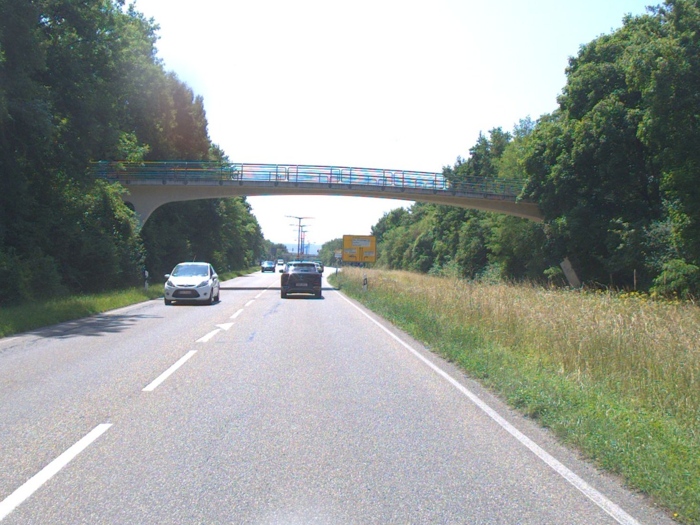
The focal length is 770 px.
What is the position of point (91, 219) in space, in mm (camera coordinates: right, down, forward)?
(-12696, -1993, 37435)

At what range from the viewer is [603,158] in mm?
39475

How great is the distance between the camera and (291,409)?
8.18 metres

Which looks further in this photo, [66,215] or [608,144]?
[608,144]

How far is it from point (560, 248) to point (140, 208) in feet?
81.1

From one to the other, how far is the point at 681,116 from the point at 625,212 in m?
6.23

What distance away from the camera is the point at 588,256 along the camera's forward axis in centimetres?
4791

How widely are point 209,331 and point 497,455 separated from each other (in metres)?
11.3

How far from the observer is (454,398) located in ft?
29.4

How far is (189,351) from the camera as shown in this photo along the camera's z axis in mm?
13150

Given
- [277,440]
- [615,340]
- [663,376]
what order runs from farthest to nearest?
[615,340]
[663,376]
[277,440]

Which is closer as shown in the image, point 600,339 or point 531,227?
point 600,339

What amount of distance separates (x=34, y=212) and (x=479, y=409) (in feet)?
94.2

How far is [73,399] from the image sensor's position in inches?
339

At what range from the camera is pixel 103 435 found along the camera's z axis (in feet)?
22.5

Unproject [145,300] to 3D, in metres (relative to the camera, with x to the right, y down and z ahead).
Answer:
(-7.72, 1.36, 28.82)

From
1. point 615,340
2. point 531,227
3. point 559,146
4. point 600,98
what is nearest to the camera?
point 615,340

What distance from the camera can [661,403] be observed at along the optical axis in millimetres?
8630

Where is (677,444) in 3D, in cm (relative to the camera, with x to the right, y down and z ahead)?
(271, 144, 652)

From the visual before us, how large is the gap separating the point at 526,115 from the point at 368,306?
37117mm

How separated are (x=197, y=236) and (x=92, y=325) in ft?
182

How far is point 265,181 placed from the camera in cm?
4561

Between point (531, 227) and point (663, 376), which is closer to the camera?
point (663, 376)
